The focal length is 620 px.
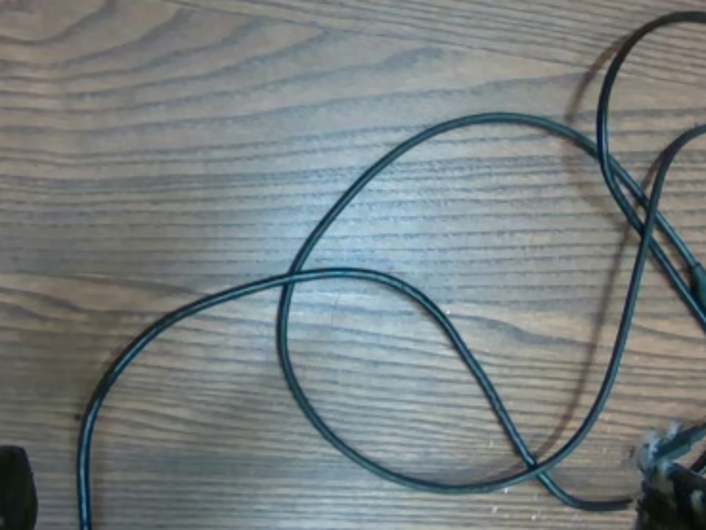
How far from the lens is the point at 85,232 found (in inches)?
10.21

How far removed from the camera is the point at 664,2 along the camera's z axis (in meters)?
0.318

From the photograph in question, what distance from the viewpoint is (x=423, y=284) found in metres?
0.287

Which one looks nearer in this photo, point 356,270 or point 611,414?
point 356,270

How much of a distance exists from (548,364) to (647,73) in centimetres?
15.5

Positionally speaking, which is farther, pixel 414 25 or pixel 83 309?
pixel 414 25

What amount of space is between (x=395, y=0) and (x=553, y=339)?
0.579 ft

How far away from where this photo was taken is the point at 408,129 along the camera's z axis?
0.946ft

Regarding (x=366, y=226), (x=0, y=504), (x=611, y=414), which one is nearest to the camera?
(x=0, y=504)

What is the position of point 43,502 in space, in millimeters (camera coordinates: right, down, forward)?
(-127, 97, 252)

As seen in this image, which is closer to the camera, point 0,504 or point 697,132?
point 0,504

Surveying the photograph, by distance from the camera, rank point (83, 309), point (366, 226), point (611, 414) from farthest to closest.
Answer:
point (611, 414)
point (366, 226)
point (83, 309)

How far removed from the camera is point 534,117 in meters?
0.300

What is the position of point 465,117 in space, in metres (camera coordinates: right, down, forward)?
(0.053, -0.069, 0.293)

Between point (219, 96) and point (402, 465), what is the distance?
0.604 ft

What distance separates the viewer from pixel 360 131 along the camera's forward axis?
284mm

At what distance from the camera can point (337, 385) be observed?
0.277m

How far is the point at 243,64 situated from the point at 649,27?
0.670 ft

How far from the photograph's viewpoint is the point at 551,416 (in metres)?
0.296

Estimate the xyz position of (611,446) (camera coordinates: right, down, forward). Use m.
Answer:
(0.126, 0.088, 0.302)

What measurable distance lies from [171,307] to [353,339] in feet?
0.264

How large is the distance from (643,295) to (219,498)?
0.223 metres

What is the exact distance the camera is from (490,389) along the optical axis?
0.289 meters
